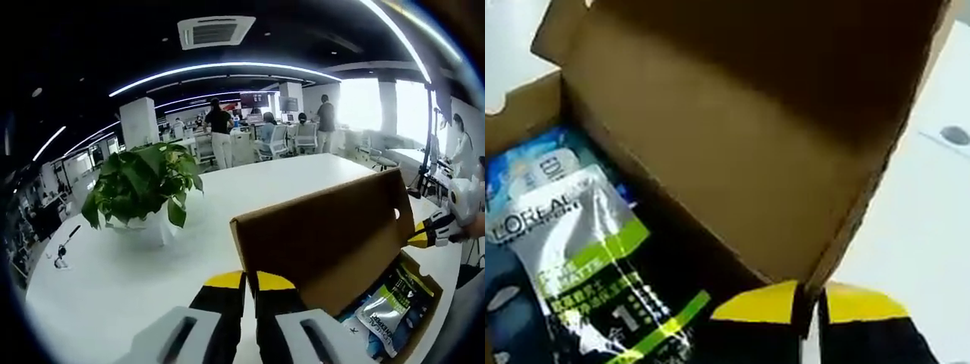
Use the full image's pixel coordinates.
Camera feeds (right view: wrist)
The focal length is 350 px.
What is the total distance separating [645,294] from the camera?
0.173 meters

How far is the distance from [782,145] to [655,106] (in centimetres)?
9.4

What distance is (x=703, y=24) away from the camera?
0.196 m

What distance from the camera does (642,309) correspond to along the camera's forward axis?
16.7 centimetres

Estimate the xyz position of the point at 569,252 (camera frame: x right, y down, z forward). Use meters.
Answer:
(-0.093, 0.043, 0.190)

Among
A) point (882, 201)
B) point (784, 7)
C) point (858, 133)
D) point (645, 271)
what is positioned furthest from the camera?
point (882, 201)

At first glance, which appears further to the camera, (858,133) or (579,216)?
(579,216)

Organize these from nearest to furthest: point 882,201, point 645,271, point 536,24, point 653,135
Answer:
point 645,271 → point 653,135 → point 882,201 → point 536,24

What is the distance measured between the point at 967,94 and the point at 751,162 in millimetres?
449

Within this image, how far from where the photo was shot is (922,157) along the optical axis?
33.6 cm

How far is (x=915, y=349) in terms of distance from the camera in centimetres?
6.7

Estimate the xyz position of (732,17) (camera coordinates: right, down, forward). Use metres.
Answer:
(0.000, -0.090, 0.182)

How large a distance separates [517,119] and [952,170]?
17.31 inches

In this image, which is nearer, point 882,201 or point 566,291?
point 566,291

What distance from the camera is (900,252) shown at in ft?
0.835

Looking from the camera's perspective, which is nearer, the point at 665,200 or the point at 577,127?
the point at 665,200

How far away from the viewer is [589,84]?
0.264 metres

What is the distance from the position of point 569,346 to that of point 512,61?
0.590m

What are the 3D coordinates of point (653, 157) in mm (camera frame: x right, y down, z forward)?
(-44, -14, 205)

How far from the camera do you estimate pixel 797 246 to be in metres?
0.143

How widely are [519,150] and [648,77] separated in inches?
6.93

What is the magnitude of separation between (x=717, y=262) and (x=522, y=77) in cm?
50.1

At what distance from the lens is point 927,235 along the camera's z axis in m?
0.263
